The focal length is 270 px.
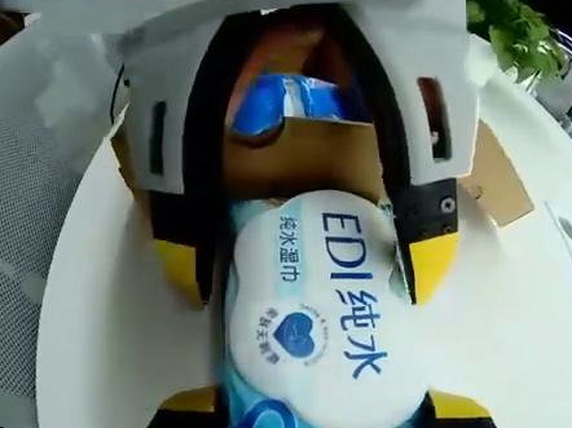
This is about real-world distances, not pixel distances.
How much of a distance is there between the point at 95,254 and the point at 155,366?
0.336 feet

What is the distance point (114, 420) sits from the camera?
0.103 metres

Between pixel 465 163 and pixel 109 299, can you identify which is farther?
pixel 109 299

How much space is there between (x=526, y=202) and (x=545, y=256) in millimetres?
109

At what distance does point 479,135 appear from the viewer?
111 mm

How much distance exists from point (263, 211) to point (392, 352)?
0.082m

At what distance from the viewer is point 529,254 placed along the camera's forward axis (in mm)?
195

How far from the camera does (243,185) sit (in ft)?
0.503

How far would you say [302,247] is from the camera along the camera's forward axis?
0.109 metres

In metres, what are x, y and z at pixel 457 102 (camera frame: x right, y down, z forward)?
(0.047, -0.035, 0.062)

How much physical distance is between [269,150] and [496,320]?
203mm

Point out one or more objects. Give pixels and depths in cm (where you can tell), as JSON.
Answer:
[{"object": "potted plant", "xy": [515, 27]}, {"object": "open brown shoe box", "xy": [285, 157], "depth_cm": 13.9}, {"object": "table", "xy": [544, 344], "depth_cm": 13.5}]

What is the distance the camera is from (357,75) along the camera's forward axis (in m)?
0.074

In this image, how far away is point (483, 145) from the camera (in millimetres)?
117

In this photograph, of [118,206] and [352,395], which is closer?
[352,395]

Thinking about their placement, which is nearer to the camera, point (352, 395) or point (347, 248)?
point (352, 395)

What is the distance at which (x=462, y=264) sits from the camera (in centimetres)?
18.2

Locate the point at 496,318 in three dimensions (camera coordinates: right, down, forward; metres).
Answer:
(0.162, 0.075, 0.153)
